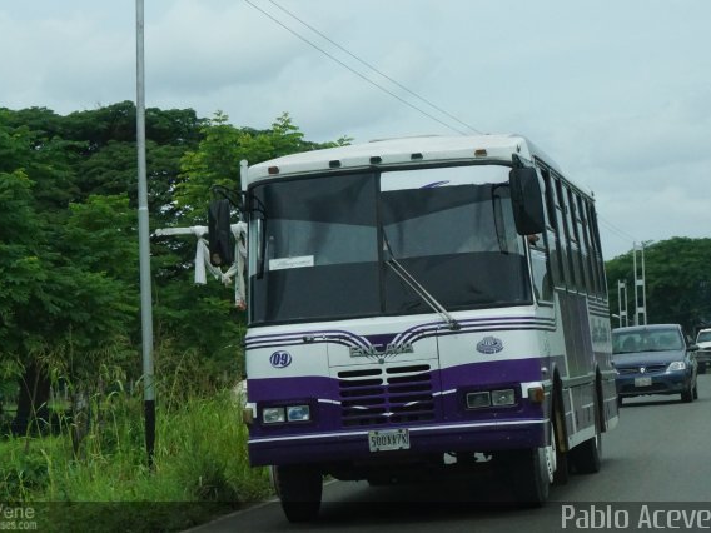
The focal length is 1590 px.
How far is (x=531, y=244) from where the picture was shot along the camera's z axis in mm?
12756

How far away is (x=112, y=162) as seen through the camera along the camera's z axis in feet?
174

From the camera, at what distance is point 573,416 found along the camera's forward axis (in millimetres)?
14656

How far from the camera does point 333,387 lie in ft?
40.2

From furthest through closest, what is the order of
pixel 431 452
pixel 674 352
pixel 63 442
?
1. pixel 674 352
2. pixel 63 442
3. pixel 431 452

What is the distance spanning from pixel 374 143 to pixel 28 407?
22.9 m

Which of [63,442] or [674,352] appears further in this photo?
[674,352]

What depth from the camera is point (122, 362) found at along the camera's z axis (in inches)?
778

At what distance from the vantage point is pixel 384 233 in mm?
12587

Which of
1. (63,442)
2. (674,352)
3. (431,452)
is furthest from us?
(674,352)

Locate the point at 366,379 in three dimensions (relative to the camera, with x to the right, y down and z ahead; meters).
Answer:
(0.08, 0.87, 12.20)

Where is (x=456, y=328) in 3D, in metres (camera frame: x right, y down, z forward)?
(0.77, 0.47, 12.15)

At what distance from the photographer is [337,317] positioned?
40.9ft

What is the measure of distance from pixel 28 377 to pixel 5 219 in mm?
14394

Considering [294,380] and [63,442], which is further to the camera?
[63,442]

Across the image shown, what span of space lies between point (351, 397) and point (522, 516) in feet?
5.35

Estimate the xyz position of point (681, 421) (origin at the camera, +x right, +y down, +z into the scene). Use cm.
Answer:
(533, 253, 2610)

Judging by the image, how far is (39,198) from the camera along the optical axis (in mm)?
24419

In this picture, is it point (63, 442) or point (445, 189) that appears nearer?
point (445, 189)

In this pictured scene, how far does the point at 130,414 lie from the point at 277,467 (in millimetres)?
3936

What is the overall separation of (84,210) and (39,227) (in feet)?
44.6

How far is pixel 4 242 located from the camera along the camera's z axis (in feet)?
67.3

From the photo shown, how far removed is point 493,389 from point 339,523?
181 centimetres
